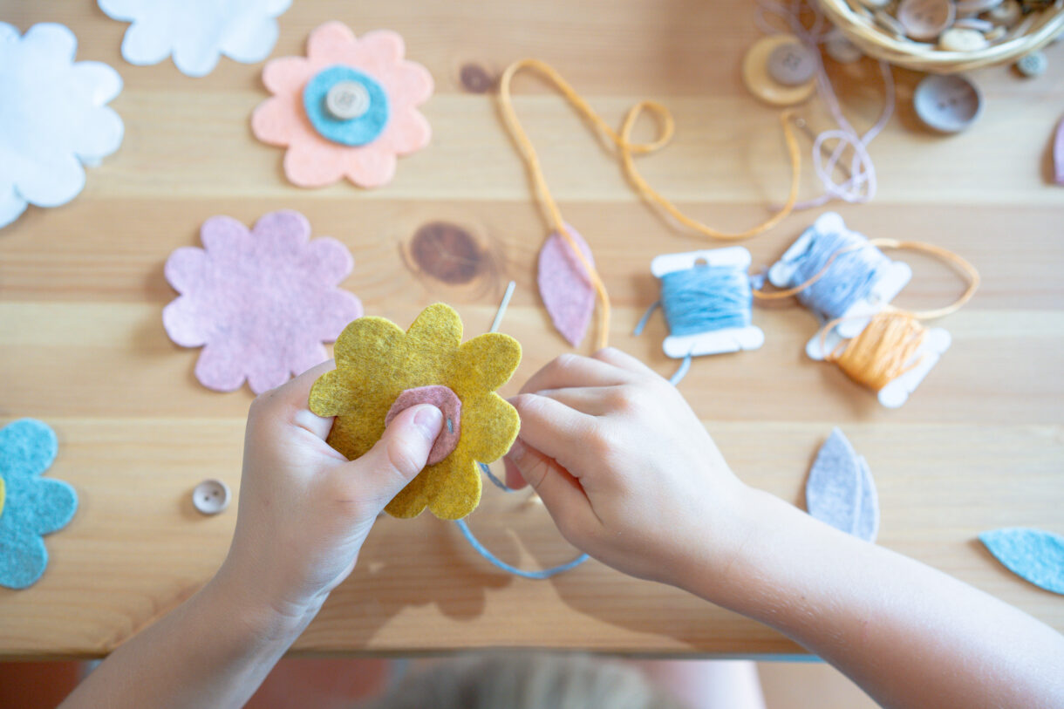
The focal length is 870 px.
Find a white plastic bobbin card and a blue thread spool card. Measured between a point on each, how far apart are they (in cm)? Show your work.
White plastic bobbin card: pixel (907, 378), depth ~ 30.2 cm
Blue thread spool card: pixel (855, 308), depth ~ 30.6 cm
Offset in the image plane ~ 2.9 cm
Depth offset = 30.6 - 30.2 = 0.4 cm
Total distance = sqrt(offset in the image plane**2 + depth offset**2) = sqrt(2.9**2 + 0.4**2) = 2.9 cm
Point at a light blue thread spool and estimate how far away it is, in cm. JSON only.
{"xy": [702, 303], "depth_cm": 29.9}
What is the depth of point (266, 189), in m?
0.318
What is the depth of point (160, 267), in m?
0.310
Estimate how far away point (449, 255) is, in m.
0.311
